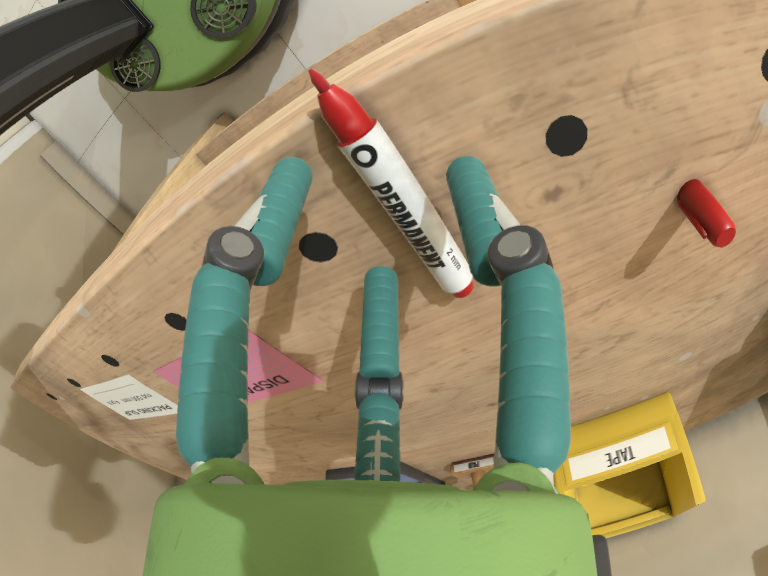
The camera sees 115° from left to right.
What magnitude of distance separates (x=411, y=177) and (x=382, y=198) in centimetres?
1.3

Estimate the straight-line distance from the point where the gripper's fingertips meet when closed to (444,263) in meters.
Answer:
0.044

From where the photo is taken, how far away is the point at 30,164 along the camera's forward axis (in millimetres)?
839

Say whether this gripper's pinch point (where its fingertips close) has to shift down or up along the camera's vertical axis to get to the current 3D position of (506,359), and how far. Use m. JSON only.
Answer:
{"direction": "down", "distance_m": 0.033}

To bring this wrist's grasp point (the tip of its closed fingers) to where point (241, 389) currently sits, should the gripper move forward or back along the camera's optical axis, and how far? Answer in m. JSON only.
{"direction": "back", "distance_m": 0.062}

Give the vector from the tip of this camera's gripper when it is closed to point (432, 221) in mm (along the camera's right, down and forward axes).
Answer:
(21, -7, 20)

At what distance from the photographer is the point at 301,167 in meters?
0.117

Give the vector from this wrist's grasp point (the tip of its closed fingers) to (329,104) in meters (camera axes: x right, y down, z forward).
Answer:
(-0.016, -0.040, -0.015)

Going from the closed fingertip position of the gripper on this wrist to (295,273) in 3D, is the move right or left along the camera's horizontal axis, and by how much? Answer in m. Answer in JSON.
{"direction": "left", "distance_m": 0.043}

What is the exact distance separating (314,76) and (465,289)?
0.375 ft

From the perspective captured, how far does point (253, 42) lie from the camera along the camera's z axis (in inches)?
26.30

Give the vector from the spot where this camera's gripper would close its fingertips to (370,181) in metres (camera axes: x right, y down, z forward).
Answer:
(-0.003, -0.018, 0.005)

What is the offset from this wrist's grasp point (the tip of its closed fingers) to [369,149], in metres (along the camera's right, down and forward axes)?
(-0.003, -0.027, -0.005)

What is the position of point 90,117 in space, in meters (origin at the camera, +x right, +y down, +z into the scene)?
(-0.956, -0.555, 0.904)

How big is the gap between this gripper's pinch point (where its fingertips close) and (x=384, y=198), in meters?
0.017

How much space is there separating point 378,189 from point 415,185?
1.4 centimetres

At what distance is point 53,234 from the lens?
35.20 inches

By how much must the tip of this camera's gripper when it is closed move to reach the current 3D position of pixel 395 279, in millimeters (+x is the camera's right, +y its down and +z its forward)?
(6, 16, 26)

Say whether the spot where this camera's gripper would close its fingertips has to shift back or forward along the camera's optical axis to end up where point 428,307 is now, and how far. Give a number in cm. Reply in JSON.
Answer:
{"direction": "forward", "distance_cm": 8.1}

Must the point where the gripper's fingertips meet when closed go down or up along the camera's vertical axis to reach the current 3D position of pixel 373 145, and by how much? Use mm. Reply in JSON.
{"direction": "up", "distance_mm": 28}
